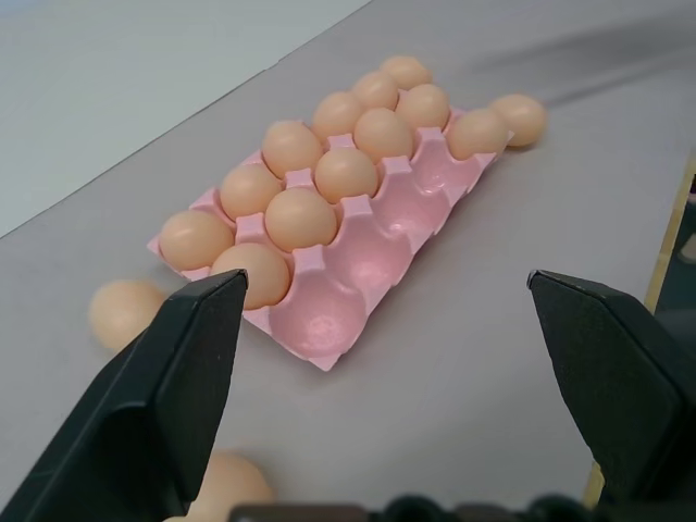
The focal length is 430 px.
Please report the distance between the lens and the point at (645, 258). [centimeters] 26.2 centimeters.
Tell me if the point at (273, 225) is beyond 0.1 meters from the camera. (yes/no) Yes.
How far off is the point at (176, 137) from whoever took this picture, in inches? 13.9 inches.
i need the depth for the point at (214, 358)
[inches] 3.2 inches.
